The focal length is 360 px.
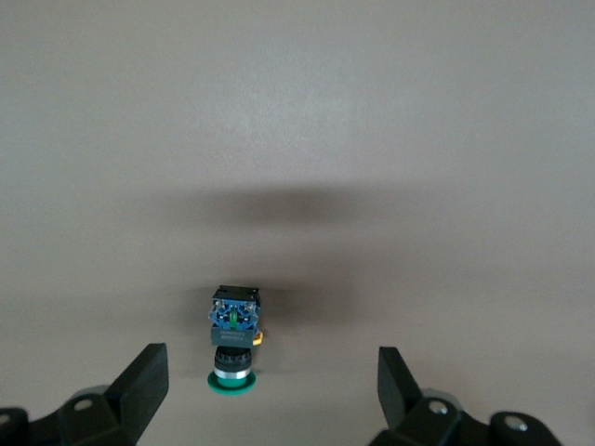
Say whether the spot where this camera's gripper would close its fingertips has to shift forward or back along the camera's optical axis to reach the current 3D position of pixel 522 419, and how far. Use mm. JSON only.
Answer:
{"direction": "back", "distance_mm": 68}

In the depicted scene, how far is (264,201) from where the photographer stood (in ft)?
0.92

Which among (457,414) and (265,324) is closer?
(457,414)

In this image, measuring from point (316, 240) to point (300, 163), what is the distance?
0.06 meters

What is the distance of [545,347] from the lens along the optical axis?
30.5cm

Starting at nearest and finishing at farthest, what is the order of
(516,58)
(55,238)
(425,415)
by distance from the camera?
(425,415) < (516,58) < (55,238)

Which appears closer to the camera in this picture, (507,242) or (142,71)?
(142,71)

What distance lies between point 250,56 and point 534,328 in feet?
1.04

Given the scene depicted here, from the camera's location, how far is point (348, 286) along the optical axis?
0.29 m

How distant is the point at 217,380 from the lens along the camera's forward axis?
28.6 centimetres

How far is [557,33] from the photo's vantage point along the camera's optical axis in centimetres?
25.8

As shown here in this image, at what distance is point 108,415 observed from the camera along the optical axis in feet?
0.34

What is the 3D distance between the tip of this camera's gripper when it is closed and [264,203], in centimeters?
14.1

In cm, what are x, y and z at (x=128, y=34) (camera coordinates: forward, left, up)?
(25.7, 12.3, 13.7)

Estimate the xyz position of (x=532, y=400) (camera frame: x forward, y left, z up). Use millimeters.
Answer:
(315, -206, -155)

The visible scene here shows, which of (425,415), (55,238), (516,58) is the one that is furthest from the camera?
(55,238)

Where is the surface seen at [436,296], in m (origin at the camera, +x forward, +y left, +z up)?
(0.296, -0.113, -0.060)

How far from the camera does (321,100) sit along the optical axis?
0.27m

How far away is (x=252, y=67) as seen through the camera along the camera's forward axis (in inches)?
10.30

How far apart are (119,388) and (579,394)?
1.233ft

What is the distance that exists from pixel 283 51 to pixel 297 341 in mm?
229

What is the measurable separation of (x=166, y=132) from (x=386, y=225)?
0.601 feet

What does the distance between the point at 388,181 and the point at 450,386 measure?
190mm

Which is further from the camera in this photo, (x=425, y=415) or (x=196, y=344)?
(x=196, y=344)

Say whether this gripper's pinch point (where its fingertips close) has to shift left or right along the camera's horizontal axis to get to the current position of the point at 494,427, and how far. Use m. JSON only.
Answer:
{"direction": "right", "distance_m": 0.063}

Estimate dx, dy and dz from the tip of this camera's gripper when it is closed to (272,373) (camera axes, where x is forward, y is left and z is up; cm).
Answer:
(14.6, 1.3, -7.0)

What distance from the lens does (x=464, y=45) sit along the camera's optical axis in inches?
10.20
